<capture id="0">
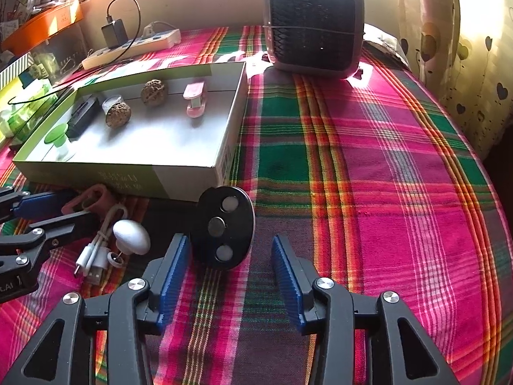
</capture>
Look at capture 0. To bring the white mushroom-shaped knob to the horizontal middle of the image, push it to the right.
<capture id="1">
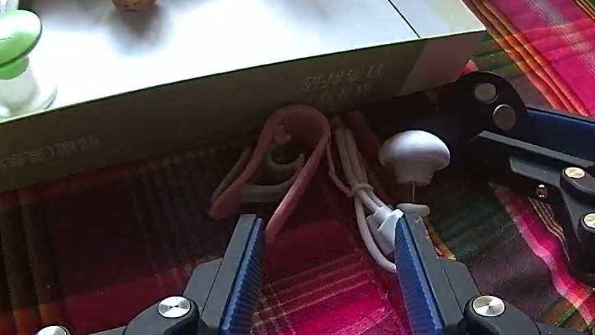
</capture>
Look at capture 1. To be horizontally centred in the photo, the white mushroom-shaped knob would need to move left.
